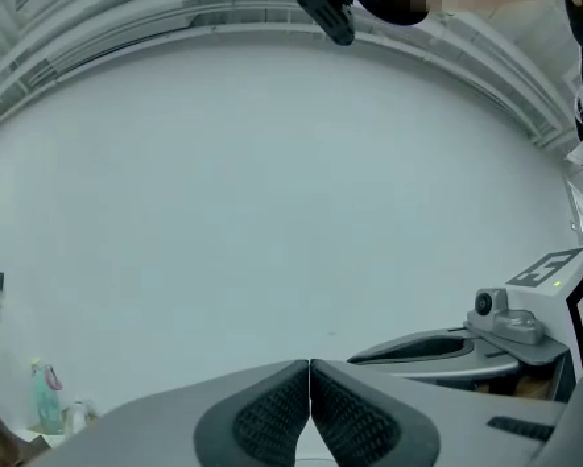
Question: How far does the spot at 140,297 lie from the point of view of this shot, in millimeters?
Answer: 548 millimeters

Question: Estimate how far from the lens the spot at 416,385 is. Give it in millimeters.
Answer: 52 millimeters

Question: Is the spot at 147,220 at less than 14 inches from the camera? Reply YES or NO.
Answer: NO

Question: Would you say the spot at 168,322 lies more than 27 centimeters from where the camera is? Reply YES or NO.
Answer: YES

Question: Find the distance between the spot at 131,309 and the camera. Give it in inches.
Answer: 21.0 inches

